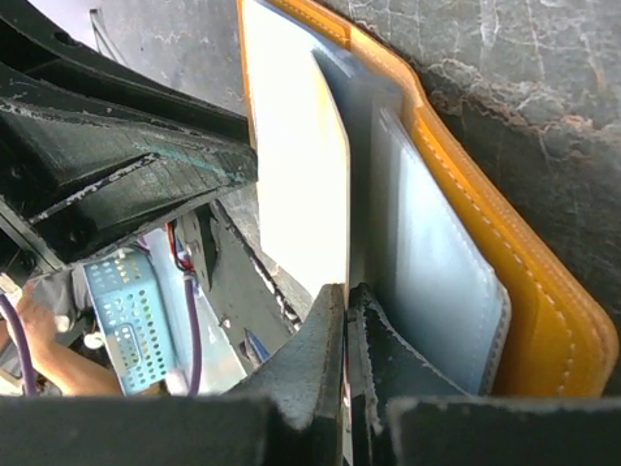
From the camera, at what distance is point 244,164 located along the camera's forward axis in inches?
7.73

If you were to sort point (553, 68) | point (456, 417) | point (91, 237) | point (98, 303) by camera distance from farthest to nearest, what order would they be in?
1. point (98, 303)
2. point (91, 237)
3. point (553, 68)
4. point (456, 417)

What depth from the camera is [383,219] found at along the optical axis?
13.0cm

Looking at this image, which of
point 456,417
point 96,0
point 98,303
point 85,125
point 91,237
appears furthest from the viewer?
point 98,303

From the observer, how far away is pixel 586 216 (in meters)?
0.09

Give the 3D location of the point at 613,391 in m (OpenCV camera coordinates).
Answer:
(0.052, 0.027, 0.092)

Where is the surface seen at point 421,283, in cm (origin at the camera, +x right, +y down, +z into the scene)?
(2.4, 1.1, 11.8)

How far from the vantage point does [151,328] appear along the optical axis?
80.9 cm

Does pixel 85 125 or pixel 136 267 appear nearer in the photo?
pixel 85 125

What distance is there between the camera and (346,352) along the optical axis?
0.341 ft

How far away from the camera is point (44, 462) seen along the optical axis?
33 millimetres

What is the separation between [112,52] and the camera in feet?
1.84

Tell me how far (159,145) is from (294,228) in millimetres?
53

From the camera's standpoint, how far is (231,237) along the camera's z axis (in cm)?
32.3

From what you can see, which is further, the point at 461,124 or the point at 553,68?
the point at 461,124

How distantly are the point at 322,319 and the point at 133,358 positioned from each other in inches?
30.42

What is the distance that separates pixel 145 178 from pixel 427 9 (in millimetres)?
123

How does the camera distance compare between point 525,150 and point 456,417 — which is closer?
point 456,417

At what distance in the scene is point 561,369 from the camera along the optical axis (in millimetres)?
92

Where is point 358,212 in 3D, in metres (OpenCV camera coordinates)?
(0.012, -0.005, 0.141)

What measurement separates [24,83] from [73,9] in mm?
521

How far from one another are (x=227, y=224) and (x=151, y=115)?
13.3 cm
